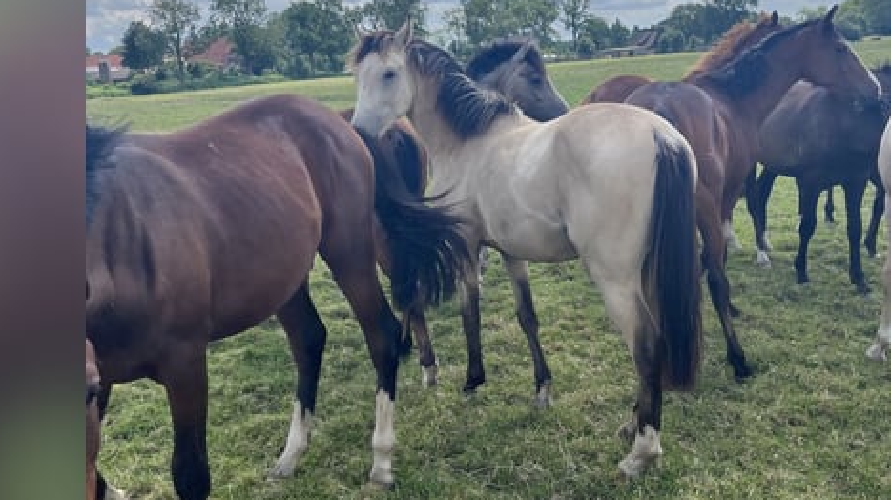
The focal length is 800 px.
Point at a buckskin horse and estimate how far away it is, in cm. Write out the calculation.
Location: (556, 210)
Edge pixels: (384, 31), (697, 375)
Size in the image = sqrt((697 - 384)^2 + (375 - 31)^2) = 465 px
Actual size: about 150.0 cm
Depth = focal length * actual size / size in the image = 800 * 150.0 / 465 = 258.1 cm
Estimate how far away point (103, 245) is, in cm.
174.1
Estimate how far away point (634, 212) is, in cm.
247.2
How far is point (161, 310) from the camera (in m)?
1.85
